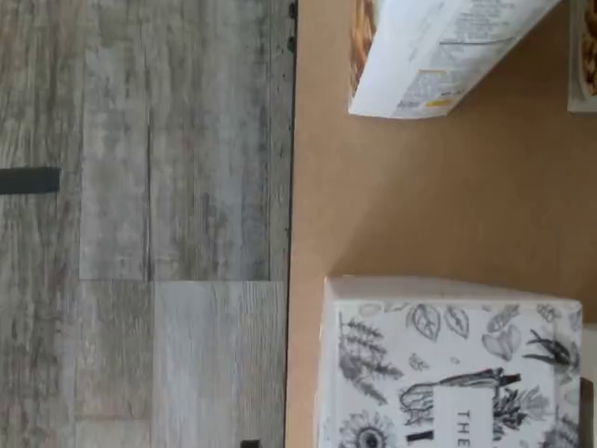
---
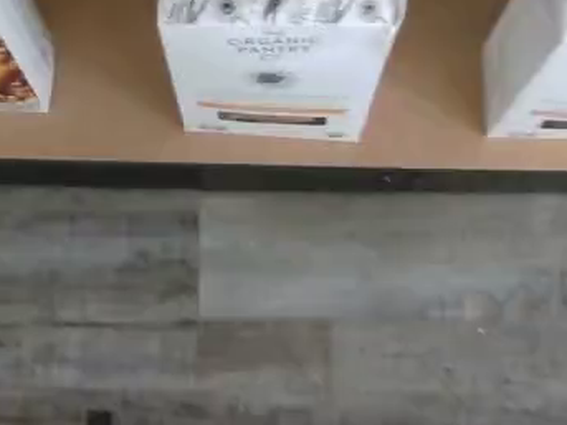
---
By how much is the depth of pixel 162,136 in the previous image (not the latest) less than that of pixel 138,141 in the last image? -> 27.9 centimetres.
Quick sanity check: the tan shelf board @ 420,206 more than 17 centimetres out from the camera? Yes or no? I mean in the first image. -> Yes.
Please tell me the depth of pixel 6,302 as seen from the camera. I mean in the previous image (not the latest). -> 40.0 centimetres.
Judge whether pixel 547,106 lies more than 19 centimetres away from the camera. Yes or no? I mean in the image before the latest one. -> Yes.
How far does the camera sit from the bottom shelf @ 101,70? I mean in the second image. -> 69.4 centimetres.
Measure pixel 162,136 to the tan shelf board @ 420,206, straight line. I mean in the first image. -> 19.4 centimetres.
